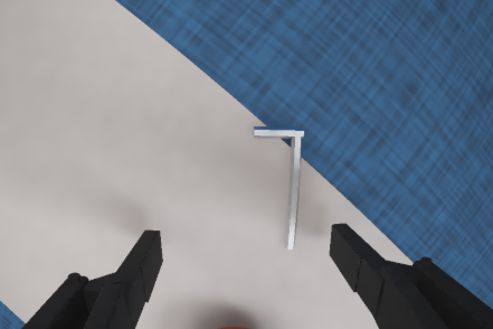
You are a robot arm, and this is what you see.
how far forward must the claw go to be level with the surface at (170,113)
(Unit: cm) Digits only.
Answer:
1.6
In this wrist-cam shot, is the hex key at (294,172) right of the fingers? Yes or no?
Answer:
Yes.
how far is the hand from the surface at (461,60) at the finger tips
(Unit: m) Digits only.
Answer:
0.158
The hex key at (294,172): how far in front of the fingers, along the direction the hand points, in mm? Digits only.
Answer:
9
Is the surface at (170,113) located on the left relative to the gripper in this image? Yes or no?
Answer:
Yes.
